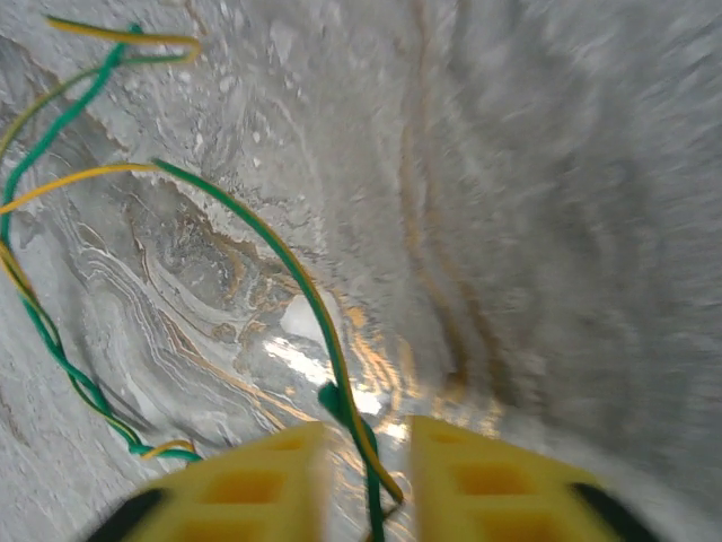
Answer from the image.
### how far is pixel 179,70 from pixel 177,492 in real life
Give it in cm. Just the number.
12

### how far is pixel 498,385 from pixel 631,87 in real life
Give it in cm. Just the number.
7

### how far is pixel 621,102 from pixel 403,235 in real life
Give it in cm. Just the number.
5

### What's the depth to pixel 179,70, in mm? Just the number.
130

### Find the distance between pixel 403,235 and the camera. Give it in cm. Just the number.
11

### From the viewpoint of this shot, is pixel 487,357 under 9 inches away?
yes

